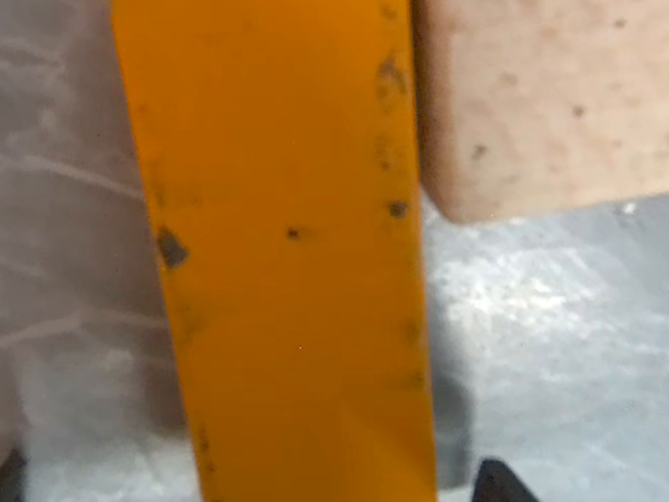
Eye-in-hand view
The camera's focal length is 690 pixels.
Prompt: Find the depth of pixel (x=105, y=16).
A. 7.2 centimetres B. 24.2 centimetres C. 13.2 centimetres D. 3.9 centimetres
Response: A

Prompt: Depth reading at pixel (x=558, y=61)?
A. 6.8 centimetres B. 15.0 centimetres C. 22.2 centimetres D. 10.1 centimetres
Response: A

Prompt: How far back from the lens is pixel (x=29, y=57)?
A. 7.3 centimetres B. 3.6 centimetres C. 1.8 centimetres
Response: A

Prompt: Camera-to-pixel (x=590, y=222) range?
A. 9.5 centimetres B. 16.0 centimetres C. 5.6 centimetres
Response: A

